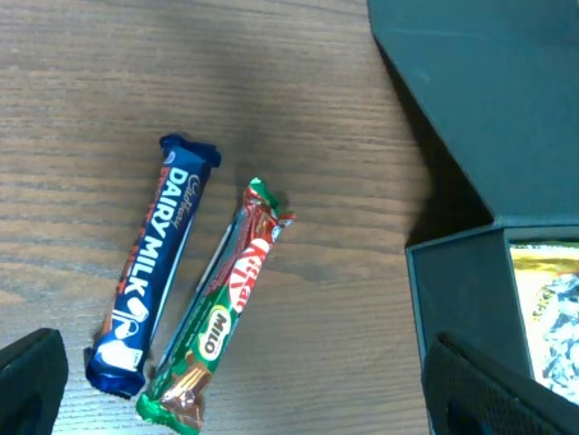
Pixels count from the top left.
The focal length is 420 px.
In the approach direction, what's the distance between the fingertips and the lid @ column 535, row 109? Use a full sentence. The axial distance from the jaws to the lid @ column 535, row 109 is 0.200 meters.
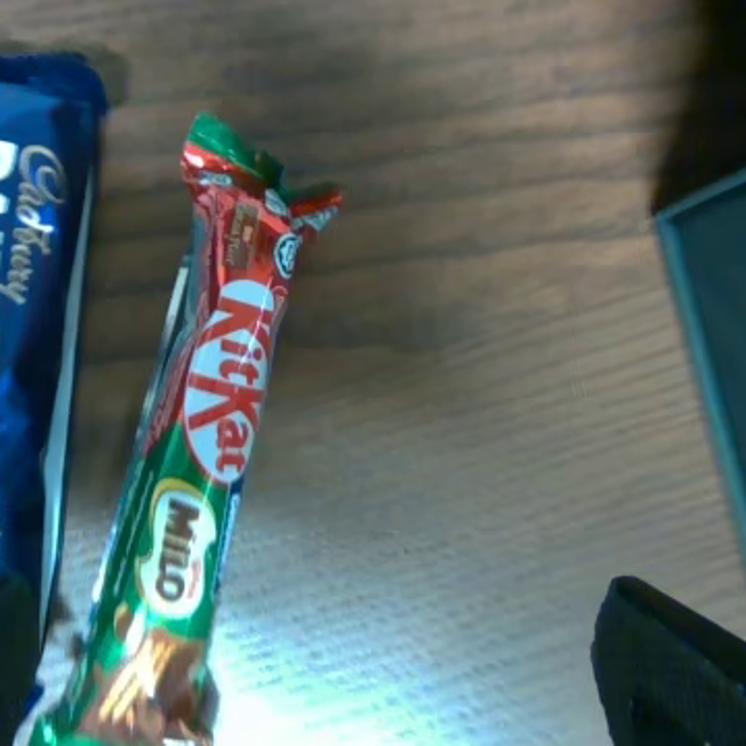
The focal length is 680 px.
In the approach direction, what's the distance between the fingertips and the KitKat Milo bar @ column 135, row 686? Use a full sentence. The axial distance from the jaws to the KitKat Milo bar @ column 135, row 686 is 0.022 meters.
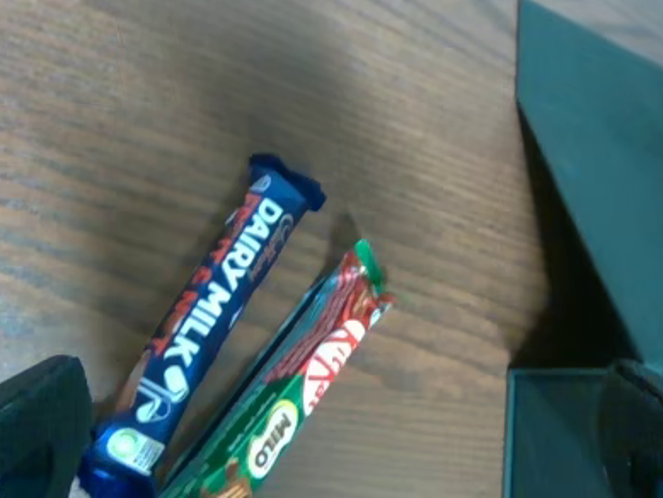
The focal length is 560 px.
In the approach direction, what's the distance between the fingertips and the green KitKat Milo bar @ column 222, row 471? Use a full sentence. The axial distance from the jaws to the green KitKat Milo bar @ column 222, row 471 is 0.062 meters.
